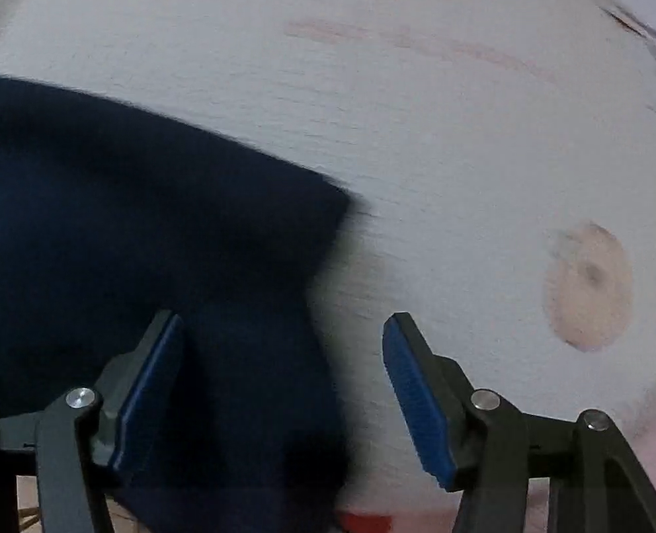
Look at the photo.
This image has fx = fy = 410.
the surface at (x=336, y=434) range from camera = 12cm
sensor-to-navy garment seen at (x=112, y=235) distance = 11cm
the surface at (x=373, y=311) range from camera = 14cm
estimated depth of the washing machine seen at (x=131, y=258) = not found
